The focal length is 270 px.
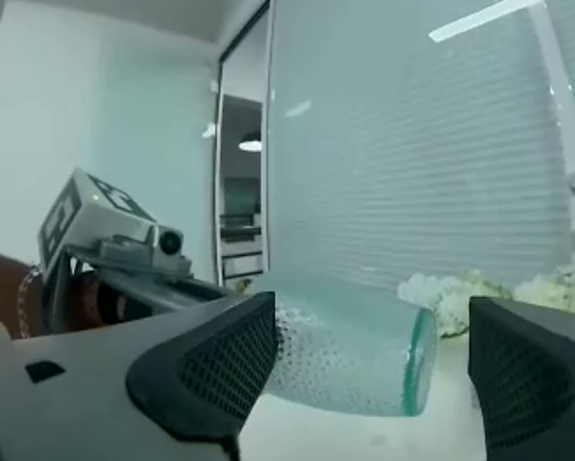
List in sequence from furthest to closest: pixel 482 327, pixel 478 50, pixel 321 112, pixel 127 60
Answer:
pixel 127 60 > pixel 321 112 > pixel 478 50 > pixel 482 327

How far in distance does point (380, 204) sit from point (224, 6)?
2.18 m

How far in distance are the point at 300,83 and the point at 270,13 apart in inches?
23.12

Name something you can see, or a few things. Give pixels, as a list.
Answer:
- cup (344, 364)

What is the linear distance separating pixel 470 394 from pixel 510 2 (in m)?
0.72

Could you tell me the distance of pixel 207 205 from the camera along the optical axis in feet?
6.38

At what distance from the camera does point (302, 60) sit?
90.2 centimetres

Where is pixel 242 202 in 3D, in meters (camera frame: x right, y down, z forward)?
(-0.344, -0.207, 2.080)

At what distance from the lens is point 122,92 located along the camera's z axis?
160.8 cm

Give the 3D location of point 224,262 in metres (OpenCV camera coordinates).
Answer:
(-0.468, 0.241, 2.093)

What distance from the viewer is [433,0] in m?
0.43

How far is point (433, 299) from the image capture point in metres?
0.29

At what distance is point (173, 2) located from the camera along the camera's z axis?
165.6 cm

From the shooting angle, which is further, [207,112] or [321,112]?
[207,112]

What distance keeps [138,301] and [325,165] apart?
2.480 ft

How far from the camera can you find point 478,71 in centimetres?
38.2

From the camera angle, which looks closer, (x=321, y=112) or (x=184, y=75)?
(x=321, y=112)

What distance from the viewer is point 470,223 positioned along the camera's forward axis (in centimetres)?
45.8
